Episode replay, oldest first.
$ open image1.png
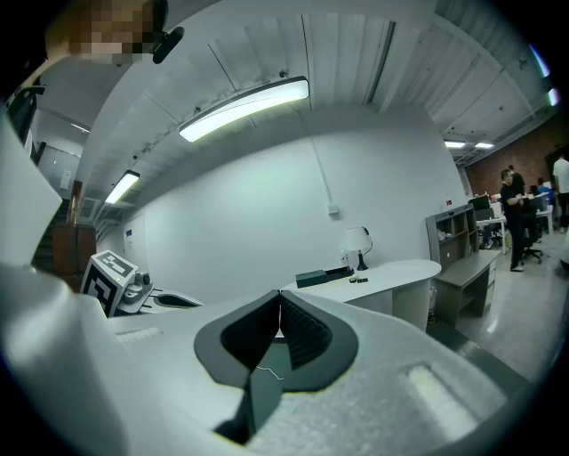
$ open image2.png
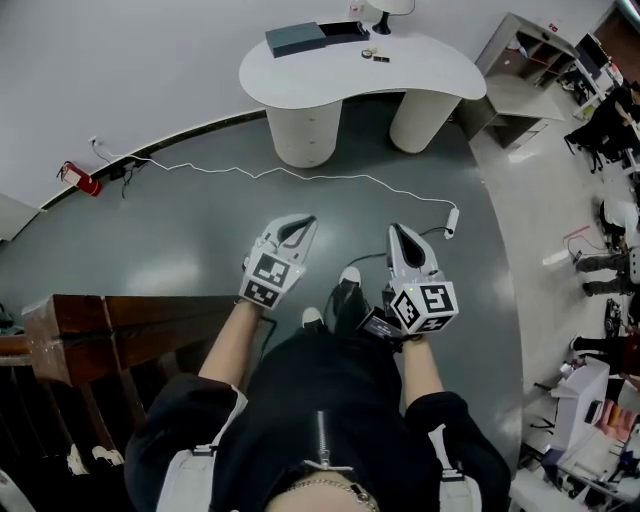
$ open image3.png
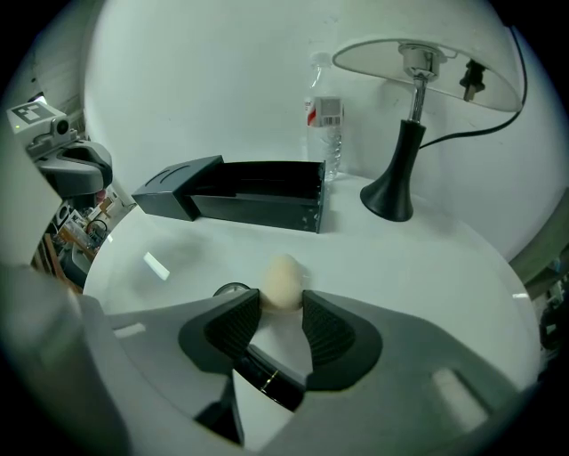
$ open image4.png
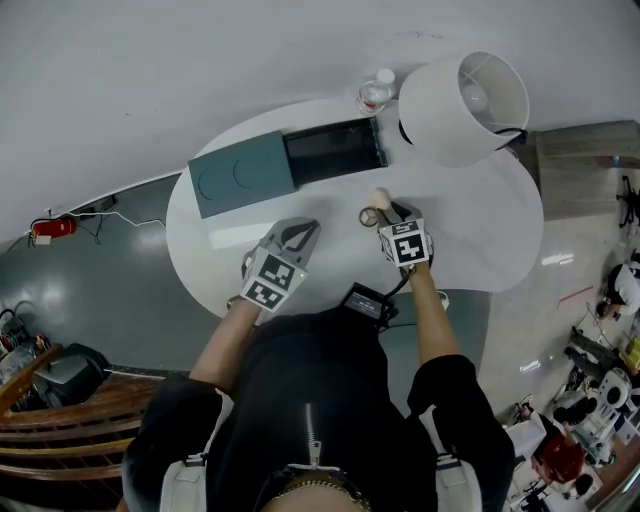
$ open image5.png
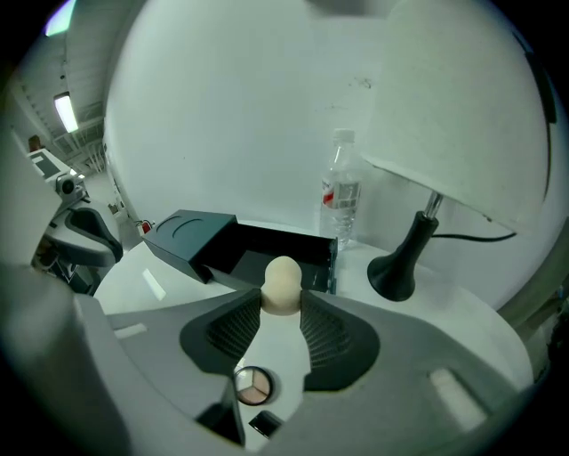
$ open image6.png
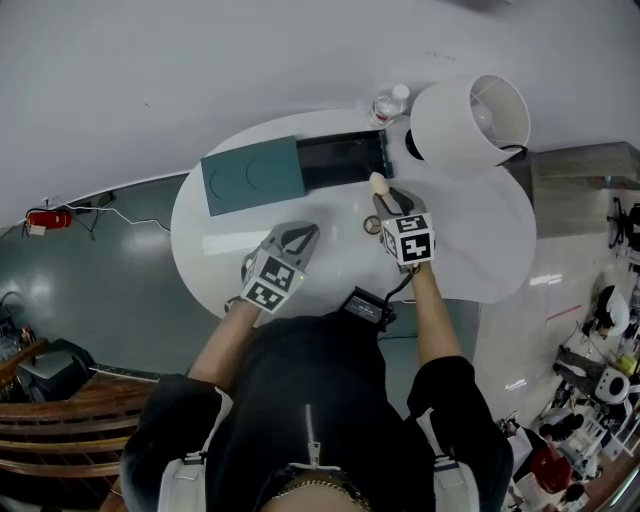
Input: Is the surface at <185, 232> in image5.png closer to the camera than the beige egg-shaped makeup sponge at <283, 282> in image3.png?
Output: Nope
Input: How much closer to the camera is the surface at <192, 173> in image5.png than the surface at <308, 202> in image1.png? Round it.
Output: 0.8 meters
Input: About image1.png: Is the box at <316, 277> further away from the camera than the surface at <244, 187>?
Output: Nope
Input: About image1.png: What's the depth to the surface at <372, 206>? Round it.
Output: Approx. 1.1 meters
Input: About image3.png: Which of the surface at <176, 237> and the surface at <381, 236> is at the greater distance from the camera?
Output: The surface at <176, 237>
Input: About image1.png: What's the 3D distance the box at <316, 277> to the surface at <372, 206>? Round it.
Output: Approx. 0.9 meters
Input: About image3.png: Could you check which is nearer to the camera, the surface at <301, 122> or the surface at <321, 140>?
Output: The surface at <321, 140>
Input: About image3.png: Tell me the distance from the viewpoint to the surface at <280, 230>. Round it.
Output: Approx. 0.2 meters
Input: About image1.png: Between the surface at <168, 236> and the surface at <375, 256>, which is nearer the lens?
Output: The surface at <375, 256>
